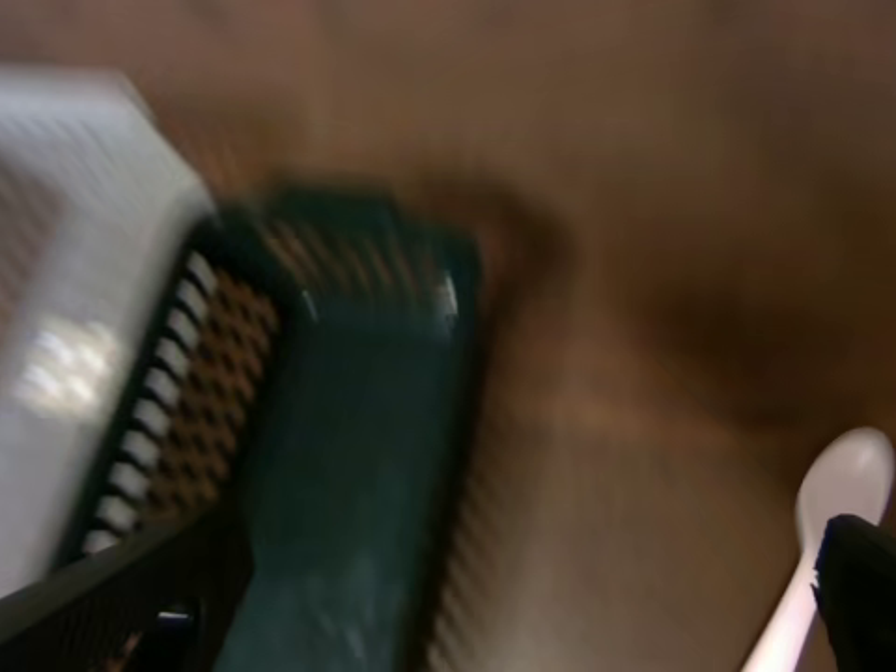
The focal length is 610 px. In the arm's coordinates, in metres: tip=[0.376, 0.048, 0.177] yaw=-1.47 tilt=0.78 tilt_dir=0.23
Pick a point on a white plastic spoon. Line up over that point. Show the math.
White plastic spoon: at (852, 473)
Going straight down, the gripper lands at: (580, 552)
Error right in the image ≈ 0.116 m
Error up in the image ≈ 0.032 m
Image right, in the arm's axes = (cos(yaw), sin(yaw)) = (cos(-1.47), sin(-1.47)) = (0.101, -0.995)
Image up, in the arm's axes = (-sin(yaw), cos(yaw)) = (0.995, 0.101)
Move = error right × image right + error up × image up = 0.116 × (0.101, -0.995) + 0.032 × (0.995, 0.101) = (0.044, -0.112) m
Target = tip + move = (0.376, 0.048) + (0.044, -0.112) = (0.420, -0.064) m
Distance to move = √(0.044² + (-0.112)²) = 0.120 m
Lined up before moving (within 0.02 m)? 0.120 ≥ 0.02, so no
